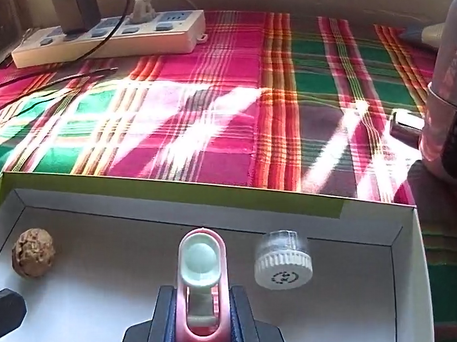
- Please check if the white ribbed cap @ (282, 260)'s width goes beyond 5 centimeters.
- No
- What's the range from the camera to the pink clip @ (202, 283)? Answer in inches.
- 4.4 inches
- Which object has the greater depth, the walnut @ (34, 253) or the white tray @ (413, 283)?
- The walnut
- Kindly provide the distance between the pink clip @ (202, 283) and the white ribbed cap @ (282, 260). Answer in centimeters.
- 4.5 centimeters
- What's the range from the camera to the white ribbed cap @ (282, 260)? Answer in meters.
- 0.140 meters
